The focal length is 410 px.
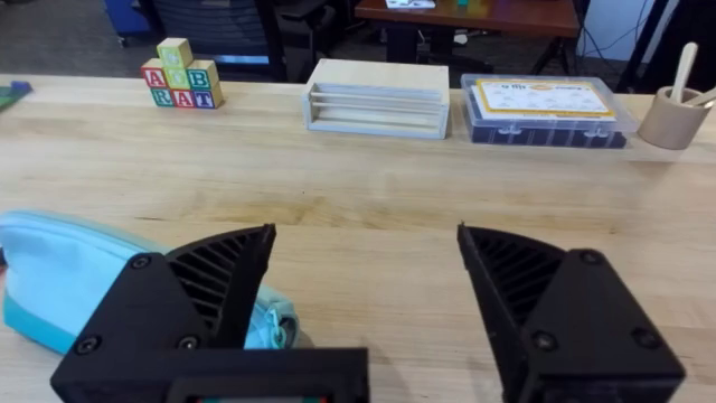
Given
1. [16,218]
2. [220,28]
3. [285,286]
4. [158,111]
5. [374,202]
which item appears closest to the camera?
[16,218]

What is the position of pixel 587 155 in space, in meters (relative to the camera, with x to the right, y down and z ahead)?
(0.276, -0.050, 0.502)

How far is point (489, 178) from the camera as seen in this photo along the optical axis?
0.466 m

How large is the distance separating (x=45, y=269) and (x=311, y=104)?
0.332m

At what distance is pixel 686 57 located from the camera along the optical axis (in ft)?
1.607

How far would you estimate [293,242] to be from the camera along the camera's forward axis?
0.387 metres

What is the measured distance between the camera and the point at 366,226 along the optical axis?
1.326 feet

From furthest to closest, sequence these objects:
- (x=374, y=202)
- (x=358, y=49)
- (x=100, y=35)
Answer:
(x=100, y=35), (x=358, y=49), (x=374, y=202)

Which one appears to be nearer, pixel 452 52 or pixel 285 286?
pixel 285 286

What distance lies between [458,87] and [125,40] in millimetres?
2497

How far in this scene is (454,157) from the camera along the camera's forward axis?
49.7 centimetres

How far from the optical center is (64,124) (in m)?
0.551

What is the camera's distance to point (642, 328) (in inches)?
4.31

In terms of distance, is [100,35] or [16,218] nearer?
[16,218]

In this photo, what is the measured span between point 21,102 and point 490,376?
721mm

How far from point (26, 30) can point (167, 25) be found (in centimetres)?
290.2

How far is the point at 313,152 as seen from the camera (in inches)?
19.79

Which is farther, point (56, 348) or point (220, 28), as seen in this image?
point (220, 28)

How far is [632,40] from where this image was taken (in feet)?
8.200

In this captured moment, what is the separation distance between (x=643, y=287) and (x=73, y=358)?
403 millimetres

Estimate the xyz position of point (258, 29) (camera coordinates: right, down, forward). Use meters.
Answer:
(-0.339, -0.542, 1.337)

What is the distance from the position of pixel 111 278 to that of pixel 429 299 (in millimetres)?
231

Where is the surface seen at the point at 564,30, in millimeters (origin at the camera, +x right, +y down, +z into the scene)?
(577, -473, 1172)
